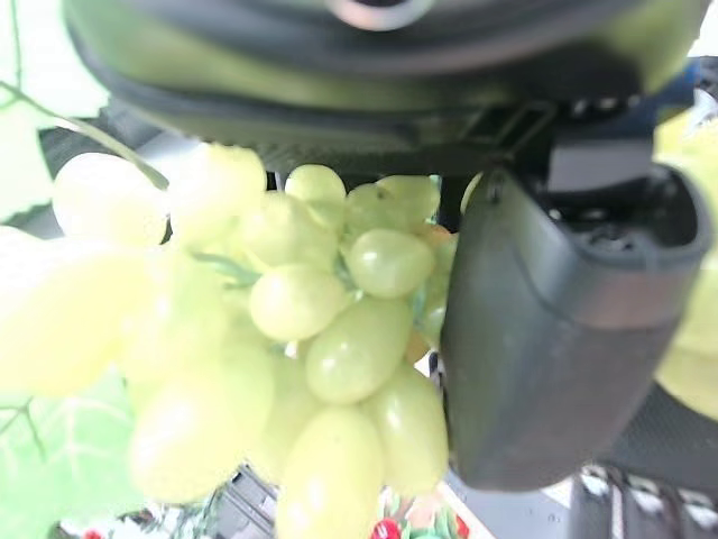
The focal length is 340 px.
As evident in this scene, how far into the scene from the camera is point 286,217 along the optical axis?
7.9 centimetres

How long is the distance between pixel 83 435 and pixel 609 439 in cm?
11.6

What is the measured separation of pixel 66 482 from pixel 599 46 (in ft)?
0.449

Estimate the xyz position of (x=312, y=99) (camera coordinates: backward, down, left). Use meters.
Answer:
(-0.052, -0.027, 0.010)

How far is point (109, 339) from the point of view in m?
0.069

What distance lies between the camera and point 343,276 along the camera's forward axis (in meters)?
0.086

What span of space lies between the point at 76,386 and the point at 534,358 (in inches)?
3.58

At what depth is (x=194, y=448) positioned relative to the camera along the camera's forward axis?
6.6cm

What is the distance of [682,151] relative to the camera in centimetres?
7.9

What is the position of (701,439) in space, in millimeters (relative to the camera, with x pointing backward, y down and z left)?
(-120, 58, -118)

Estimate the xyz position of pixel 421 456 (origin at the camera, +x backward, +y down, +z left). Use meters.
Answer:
(-0.080, 0.042, -0.010)

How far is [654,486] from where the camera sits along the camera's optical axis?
0.516 ft

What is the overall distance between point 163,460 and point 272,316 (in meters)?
0.034

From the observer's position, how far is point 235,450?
0.072m

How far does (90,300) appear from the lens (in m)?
0.065

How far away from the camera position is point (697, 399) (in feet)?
0.261

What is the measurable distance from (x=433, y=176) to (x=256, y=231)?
0.185ft

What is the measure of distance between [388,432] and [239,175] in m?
0.068
